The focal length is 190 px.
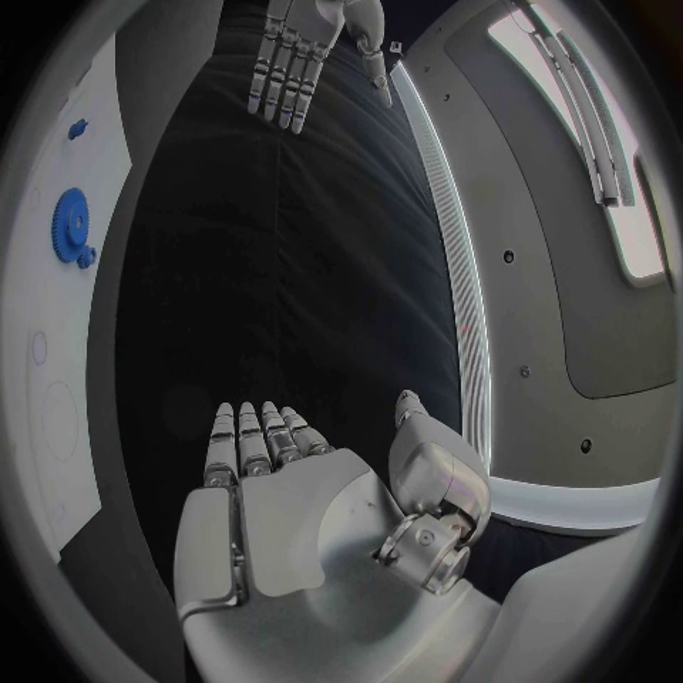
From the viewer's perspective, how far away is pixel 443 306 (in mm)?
1085

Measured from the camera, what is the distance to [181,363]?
1.186 ft

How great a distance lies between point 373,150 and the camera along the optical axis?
0.988 metres

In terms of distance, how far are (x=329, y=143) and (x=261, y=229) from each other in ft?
2.056

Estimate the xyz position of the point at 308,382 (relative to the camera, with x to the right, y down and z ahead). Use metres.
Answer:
(-0.085, 0.095, 0.549)

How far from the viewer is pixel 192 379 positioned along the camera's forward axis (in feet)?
1.221

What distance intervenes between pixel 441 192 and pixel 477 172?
0.339m

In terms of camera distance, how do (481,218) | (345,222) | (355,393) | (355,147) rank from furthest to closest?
(481,218) > (355,147) > (345,222) > (355,393)

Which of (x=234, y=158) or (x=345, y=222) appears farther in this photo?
(x=345, y=222)

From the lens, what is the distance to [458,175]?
1192 millimetres

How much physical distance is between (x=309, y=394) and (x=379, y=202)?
857mm

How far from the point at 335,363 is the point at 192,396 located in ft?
1.358

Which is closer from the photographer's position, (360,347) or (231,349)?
(231,349)

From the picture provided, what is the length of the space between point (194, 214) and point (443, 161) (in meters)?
1.873

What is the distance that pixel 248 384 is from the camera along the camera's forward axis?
449mm

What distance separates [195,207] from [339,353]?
584 mm

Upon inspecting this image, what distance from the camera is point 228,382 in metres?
0.422

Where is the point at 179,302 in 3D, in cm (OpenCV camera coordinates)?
(-38.9, -7.7, 37.7)

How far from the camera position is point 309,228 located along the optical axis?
635mm

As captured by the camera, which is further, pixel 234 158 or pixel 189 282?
pixel 234 158

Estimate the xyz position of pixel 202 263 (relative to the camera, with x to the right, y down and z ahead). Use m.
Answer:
(-0.357, -0.165, 0.420)

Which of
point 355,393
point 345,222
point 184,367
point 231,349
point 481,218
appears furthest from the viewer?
point 481,218

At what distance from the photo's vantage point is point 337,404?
1.940 feet
